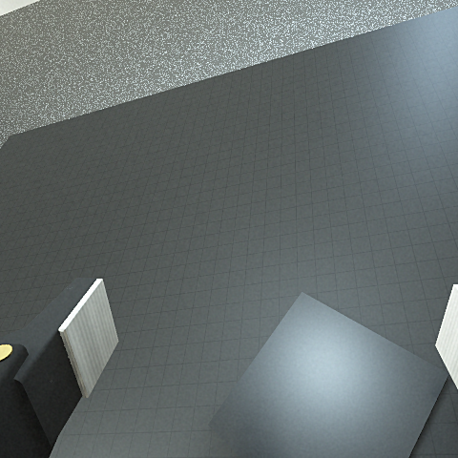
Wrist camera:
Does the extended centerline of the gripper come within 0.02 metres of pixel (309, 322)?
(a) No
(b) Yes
a

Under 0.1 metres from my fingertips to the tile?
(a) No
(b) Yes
b

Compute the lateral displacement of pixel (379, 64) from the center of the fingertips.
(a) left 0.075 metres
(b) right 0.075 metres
b

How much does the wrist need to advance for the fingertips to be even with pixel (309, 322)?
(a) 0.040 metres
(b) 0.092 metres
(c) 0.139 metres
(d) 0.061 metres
a

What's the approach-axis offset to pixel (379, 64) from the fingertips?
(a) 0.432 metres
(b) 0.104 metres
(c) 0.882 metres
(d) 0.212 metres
d

